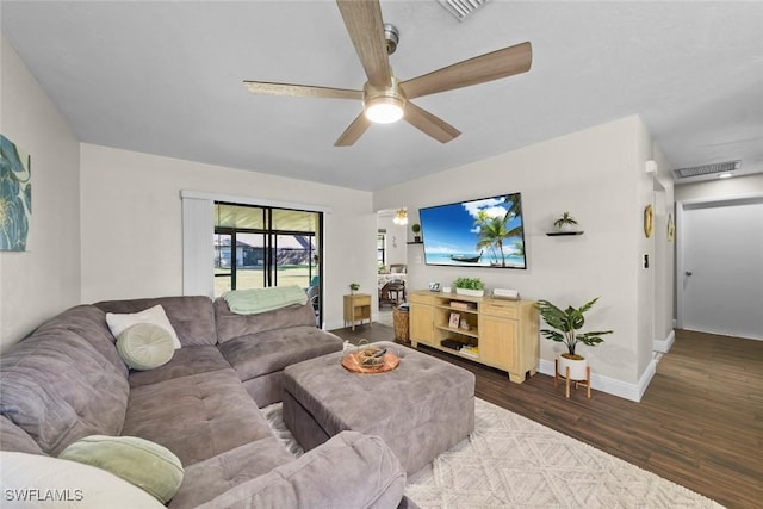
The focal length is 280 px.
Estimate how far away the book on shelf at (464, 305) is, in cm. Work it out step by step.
Opposite edges: (449, 304), (476, 306)
Real span ≈ 32.8 cm
Span in pixels = √((476 - 449)² + (306 - 304)²) = 27 px
Depth = focal length × real span / span in pixels = 280 × 32.8 / 27 = 340.1 cm
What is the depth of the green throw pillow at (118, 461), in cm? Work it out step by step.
Opposite edges: (75, 441), (180, 487)
Real span ≈ 35.0 cm
Span in pixels = √((180 - 75)² + (487 - 441)²) = 115 px
Depth = focal length × real span / span in pixels = 280 × 35.0 / 115 = 85.2 cm
